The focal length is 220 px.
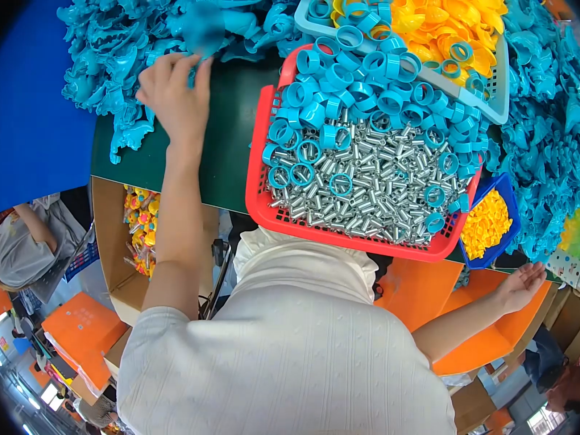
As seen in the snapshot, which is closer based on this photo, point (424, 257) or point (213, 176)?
point (424, 257)

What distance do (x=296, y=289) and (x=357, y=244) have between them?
9.9cm

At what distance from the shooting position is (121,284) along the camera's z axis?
0.783 metres

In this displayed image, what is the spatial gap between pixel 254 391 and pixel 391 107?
28.5 centimetres

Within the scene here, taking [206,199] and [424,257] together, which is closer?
[424,257]

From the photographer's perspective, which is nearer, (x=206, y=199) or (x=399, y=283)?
(x=206, y=199)

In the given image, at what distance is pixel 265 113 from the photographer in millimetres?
214

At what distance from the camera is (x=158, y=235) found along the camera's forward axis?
272 mm

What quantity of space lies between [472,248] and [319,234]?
274 mm

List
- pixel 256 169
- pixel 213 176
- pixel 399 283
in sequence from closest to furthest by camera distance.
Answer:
pixel 256 169
pixel 213 176
pixel 399 283

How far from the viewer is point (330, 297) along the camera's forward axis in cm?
21.8

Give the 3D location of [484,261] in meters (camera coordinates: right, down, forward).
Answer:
(0.333, 0.077, 0.271)

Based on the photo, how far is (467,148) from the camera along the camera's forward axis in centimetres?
19.2

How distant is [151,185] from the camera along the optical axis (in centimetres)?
32.5

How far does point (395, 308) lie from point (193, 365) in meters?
0.600

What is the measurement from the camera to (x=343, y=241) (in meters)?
0.267

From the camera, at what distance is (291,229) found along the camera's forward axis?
26.5 centimetres

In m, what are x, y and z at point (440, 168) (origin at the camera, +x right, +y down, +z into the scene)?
(0.181, -0.060, 0.222)

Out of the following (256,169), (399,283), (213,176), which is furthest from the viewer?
(399,283)

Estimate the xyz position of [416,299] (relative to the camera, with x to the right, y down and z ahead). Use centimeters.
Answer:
(31.7, 20.8, 47.0)

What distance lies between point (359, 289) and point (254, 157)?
254 millimetres

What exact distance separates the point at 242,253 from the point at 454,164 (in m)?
0.392

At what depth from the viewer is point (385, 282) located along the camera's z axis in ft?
2.189
